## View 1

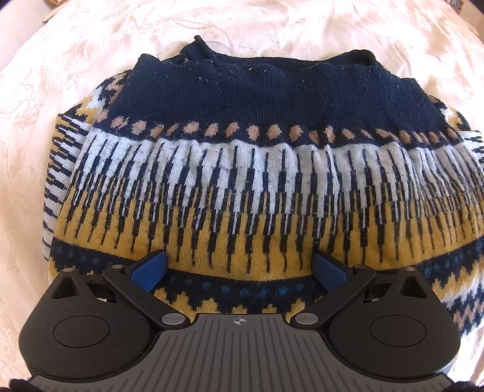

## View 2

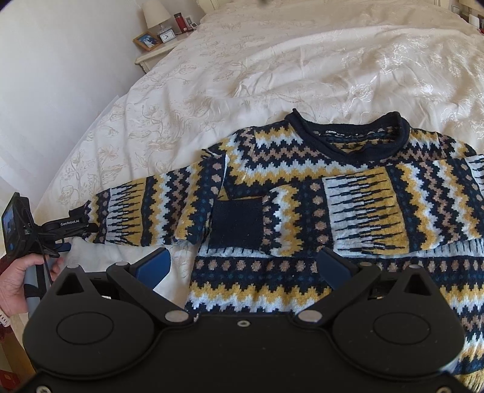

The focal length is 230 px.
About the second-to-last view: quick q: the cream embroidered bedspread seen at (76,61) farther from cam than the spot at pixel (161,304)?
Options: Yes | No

Yes

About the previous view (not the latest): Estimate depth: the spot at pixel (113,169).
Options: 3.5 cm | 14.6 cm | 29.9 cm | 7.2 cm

14.6 cm

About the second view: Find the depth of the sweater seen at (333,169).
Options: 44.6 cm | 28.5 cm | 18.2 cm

28.5 cm

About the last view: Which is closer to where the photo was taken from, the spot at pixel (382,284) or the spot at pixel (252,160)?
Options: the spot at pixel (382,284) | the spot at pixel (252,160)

the spot at pixel (382,284)

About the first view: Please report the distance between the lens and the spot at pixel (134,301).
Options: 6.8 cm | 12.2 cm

6.8 cm

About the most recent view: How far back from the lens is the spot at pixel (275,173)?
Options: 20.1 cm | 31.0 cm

31.0 cm

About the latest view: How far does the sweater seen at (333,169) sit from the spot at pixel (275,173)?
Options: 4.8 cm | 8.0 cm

8.0 cm

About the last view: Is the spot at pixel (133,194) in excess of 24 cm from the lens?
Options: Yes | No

Yes

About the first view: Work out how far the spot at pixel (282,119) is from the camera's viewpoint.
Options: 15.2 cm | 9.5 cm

15.2 cm

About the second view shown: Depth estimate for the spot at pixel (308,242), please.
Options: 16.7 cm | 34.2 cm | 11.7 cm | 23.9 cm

23.9 cm

